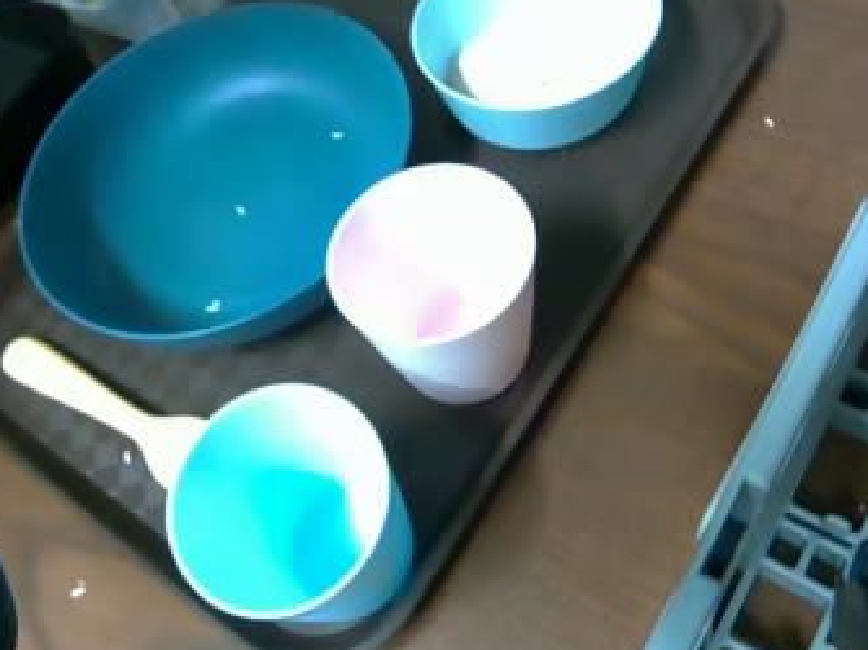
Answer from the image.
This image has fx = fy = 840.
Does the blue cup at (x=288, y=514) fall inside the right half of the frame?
no
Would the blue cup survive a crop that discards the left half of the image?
no
